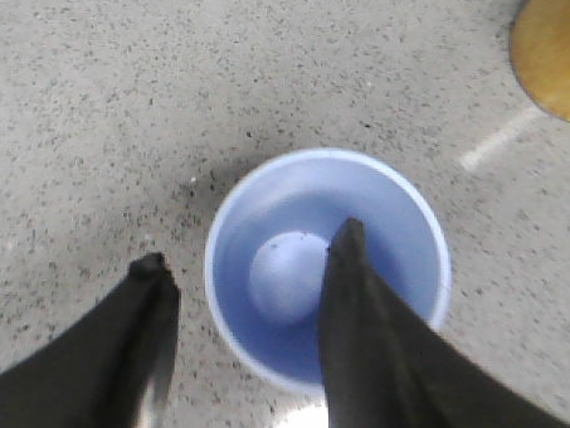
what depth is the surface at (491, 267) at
308 millimetres
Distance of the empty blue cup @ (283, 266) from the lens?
298 millimetres
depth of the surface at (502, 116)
321 millimetres
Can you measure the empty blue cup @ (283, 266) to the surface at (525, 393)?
125 millimetres
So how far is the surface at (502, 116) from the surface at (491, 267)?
78 millimetres
